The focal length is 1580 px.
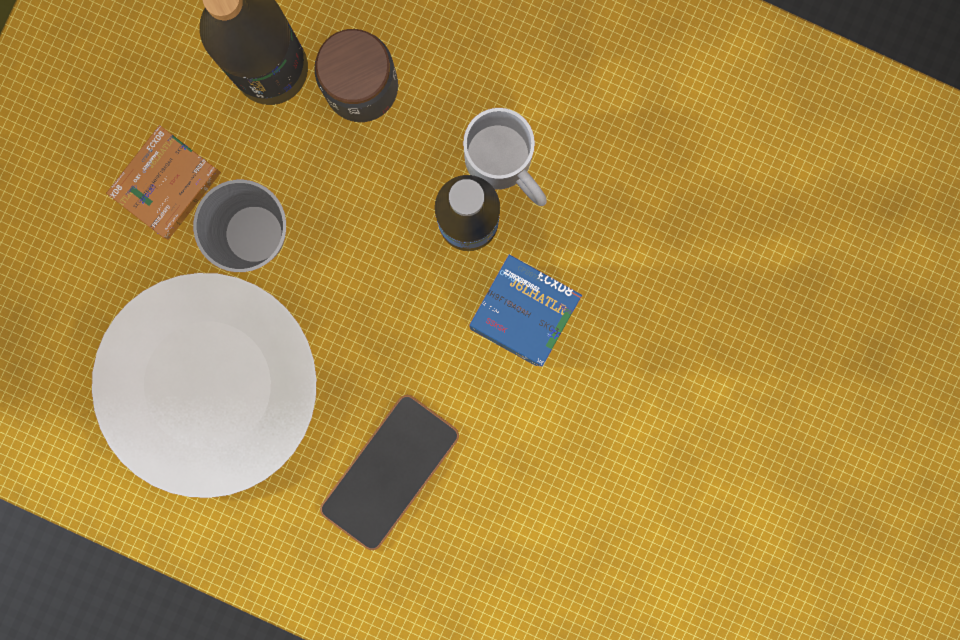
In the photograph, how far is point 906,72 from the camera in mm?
1580

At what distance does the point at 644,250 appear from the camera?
62.02 inches

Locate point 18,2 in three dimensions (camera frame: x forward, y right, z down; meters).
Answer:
(1.582, -0.463, -0.318)

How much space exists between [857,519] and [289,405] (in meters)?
0.575

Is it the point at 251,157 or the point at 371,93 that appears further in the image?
the point at 251,157

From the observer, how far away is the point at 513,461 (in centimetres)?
156.9

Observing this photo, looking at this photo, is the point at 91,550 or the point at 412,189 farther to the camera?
the point at 91,550

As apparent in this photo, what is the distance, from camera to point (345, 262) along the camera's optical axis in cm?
157.5

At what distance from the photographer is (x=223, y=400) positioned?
156.7cm

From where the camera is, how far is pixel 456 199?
1345mm

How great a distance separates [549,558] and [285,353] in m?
0.331

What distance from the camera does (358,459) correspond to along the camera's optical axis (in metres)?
1.561

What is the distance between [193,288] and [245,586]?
0.300m

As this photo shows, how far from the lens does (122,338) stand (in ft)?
5.106

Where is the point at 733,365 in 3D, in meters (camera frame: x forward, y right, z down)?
(1.572, 0.253, 0.045)

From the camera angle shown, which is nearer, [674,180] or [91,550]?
[674,180]

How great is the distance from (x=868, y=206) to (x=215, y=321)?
66.1cm

